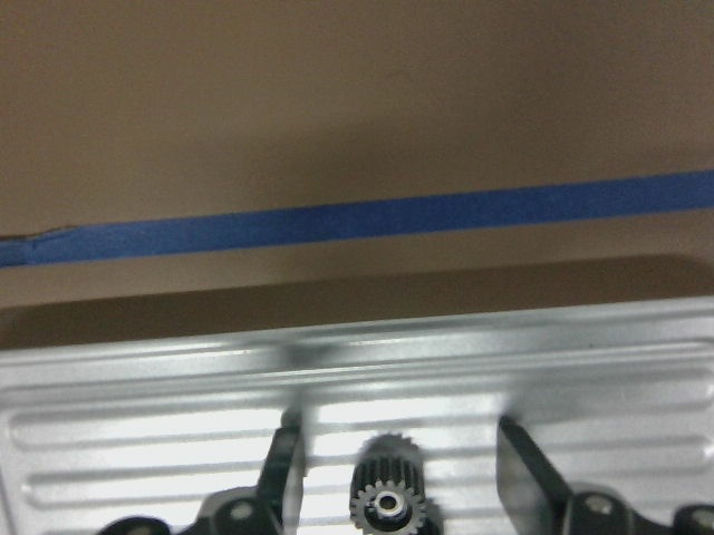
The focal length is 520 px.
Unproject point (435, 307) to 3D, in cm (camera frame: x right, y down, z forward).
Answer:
(2.2, 1.1, 14.6)

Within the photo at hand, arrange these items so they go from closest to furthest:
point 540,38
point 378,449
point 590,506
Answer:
point 590,506 < point 540,38 < point 378,449

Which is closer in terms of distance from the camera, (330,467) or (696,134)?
(696,134)

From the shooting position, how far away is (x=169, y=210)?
0.15m

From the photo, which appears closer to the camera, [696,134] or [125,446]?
[696,134]

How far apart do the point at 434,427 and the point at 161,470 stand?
0.275ft

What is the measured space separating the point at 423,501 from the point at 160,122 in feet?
0.42

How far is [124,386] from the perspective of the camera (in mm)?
153

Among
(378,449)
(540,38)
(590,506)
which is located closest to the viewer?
(590,506)

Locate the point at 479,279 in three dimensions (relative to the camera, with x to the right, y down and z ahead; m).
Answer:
(0.033, 0.003, 0.145)

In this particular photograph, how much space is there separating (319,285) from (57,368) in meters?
0.08

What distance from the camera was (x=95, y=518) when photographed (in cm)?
16.2

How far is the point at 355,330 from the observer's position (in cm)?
14.5

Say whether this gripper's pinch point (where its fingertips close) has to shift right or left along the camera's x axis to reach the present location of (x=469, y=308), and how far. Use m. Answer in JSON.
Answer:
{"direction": "right", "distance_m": 0.019}

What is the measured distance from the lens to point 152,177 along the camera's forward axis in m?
0.14

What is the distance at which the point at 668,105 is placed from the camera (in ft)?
0.44

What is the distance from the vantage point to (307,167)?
142 mm

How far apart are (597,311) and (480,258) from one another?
34 millimetres

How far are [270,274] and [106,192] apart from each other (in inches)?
2.02

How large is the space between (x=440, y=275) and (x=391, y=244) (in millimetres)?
16

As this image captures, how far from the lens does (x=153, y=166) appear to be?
144 millimetres

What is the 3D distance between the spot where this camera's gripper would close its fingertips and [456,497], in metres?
0.02

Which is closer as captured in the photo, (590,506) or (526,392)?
(590,506)

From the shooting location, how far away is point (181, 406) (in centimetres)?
15.3

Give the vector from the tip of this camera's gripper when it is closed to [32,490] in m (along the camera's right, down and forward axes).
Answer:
(-0.114, 0.012, 0.001)

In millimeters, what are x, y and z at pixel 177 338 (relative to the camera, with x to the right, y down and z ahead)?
(-51, 20, 146)
